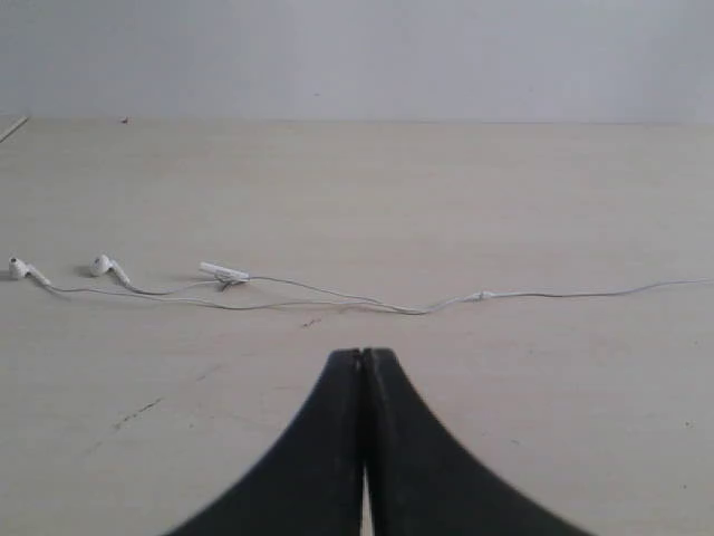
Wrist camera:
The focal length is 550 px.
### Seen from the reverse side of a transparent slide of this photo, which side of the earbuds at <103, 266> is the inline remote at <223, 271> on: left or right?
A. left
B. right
A.

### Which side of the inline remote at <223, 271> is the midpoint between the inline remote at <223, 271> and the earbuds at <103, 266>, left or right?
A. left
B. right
A.

